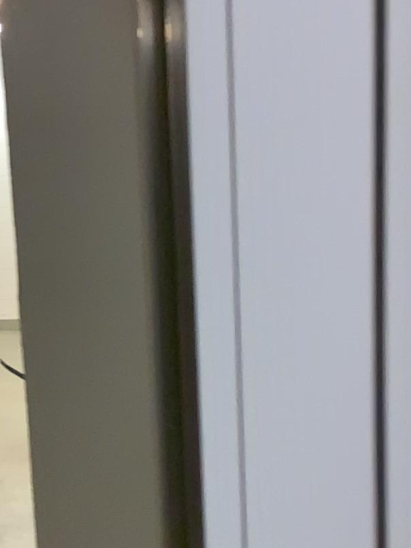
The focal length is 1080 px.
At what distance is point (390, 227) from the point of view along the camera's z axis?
0.52m

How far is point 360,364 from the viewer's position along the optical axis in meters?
0.52

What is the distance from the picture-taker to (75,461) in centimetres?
113

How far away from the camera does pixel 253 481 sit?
0.51 metres

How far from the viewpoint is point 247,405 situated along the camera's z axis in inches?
20.0

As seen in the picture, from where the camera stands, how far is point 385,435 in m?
0.54

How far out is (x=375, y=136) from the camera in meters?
0.51

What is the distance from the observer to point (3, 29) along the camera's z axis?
4.03 ft

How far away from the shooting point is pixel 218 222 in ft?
1.59
